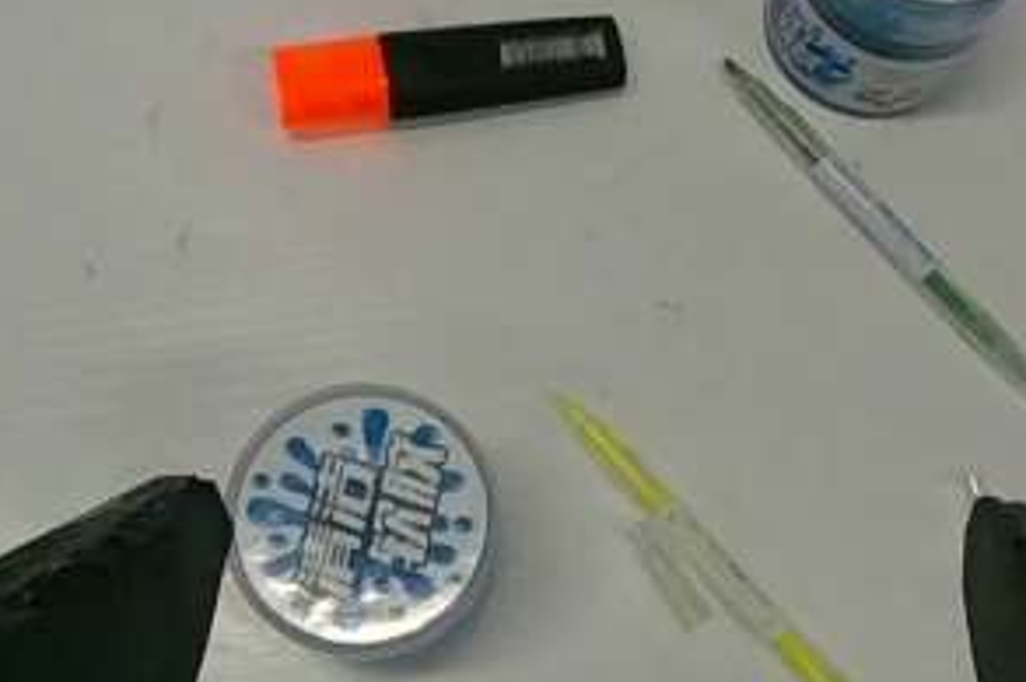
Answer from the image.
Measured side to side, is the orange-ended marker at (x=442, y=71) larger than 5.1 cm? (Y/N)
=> N
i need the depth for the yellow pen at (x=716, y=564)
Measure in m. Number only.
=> 0.39
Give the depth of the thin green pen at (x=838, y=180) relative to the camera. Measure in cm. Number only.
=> 42
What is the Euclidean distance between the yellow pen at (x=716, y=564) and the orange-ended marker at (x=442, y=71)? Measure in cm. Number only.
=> 16
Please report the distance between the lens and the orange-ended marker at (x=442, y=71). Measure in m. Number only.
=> 0.40
